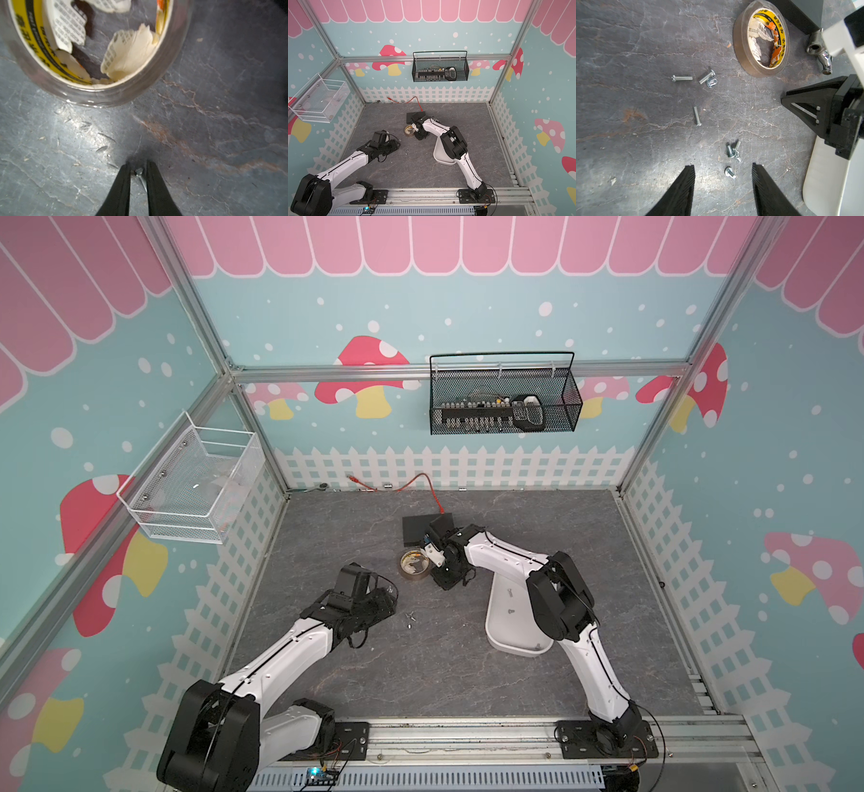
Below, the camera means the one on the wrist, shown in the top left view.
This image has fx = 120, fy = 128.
Estimate depth: the desktop at pixel 211,140.
(a) 14.0 cm (b) 9.7 cm
b
In three-dimensional space, how far apart are the spot at 95,144 and the spot at 32,57?
(a) 3.7 cm (b) 6.5 cm
b
How long would a straight line from the desktop at pixel 211,140 to the spot at 231,103 be?
(a) 4.2 cm (b) 2.9 cm
b
Does the spot at 231,103 appear deeper in the image than the spot at 32,57?
(a) Yes (b) No
a
Estimate depth: the spot at 30,127.
(a) 2.0 cm (b) 4.3 cm (c) 19.2 cm (d) 9.1 cm
d
Work out how far the spot at 177,60 is from the spot at 249,76.
(a) 5.2 cm (b) 3.2 cm
a
what is distance of the spot at 95,144 to the camera
(a) 9.5 cm (b) 3.0 cm (c) 6.5 cm (d) 4.4 cm
a
